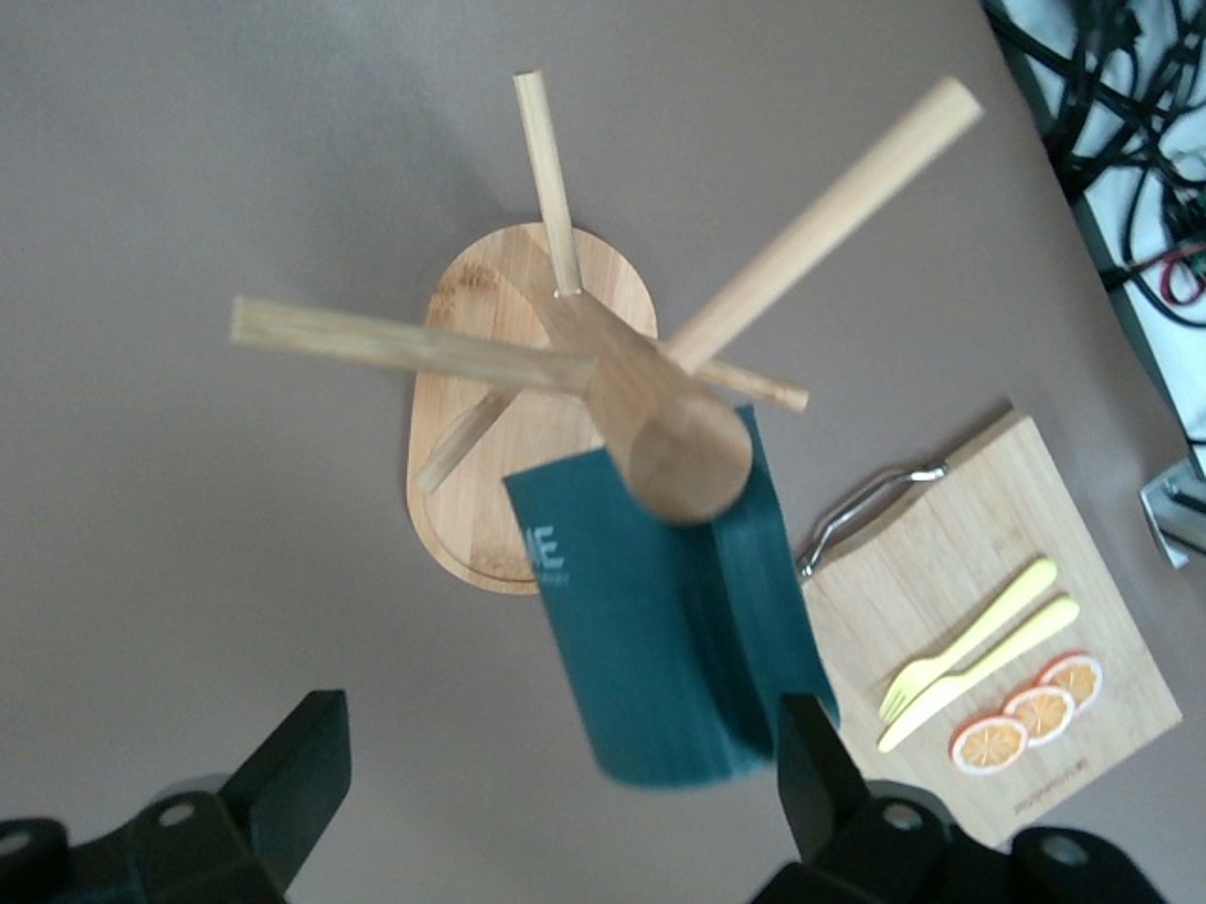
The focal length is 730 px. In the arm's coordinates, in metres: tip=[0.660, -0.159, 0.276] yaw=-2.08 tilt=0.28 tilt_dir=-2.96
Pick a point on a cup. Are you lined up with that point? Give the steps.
Cup: pixel (651, 624)
Going straight down, the gripper lands at: (503, 431)
Error right in the image ~ 0.022 m
Error up in the image ~ 0.019 m (measured parallel to the ground, though from here the point appears below the landing spot)
Image right, in the arm's axes = (cos(yaw), sin(yaw)) = (cos(-2.08), sin(-2.08)) = (-0.487, -0.873)
Image up, in the arm's axes = (-sin(yaw), cos(yaw)) = (0.873, -0.487)
Move = error right * image right + error up * image up = 0.022 * (-0.487, -0.873) + 0.019 * (0.873, -0.487) = (0.006, -0.028) m
Target = tip + move = (0.660, -0.159) + (0.006, -0.028) = (0.666, -0.187) m
Distance to move = sqrt(0.006**2 + (-0.028)**2) = 0.029 m
Lined up (within 0.02 m)? 0.029 >= 0.02, so no
